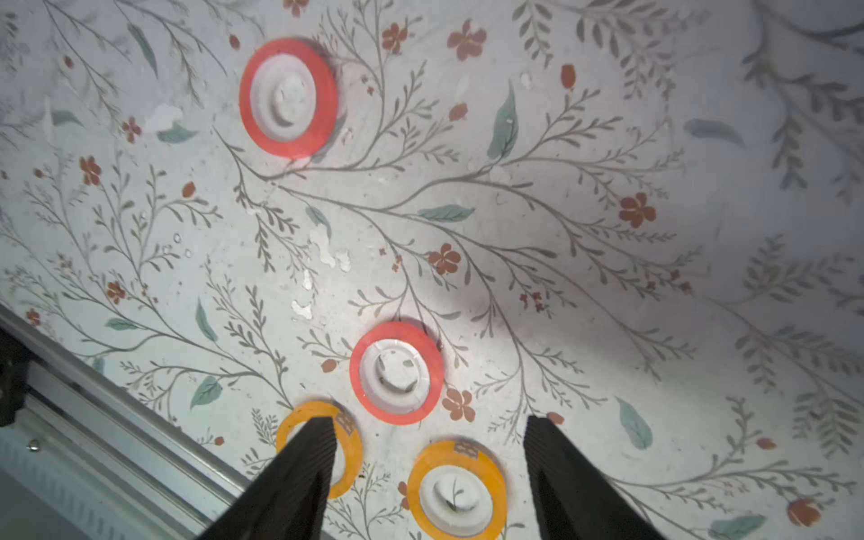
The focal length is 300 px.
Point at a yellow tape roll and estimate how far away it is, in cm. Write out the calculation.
Pixel: (448, 454)
Edges: (407, 490), (505, 490)
Span in pixels = 505 - 407 = 98 px
Physical span ~ 5.5 cm
Distance from the camera = focal length * physical span / span in pixels = 300 * 5.5 / 98 = 16.8 cm
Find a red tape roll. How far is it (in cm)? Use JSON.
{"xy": [298, 149], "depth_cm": 16.0}
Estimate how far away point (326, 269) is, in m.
0.175
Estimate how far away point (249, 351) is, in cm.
19.4
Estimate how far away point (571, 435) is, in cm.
15.5
